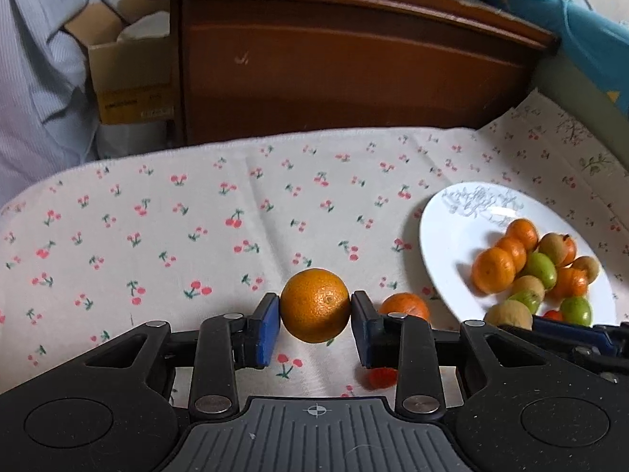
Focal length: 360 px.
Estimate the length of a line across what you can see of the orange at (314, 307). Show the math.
True size ≈ 3.2 cm
Edges: (314, 268), (314, 343)
Apparent size = 343 − 268 = 75 px
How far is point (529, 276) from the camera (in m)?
0.233
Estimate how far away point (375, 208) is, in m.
0.299
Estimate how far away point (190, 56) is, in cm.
31.9
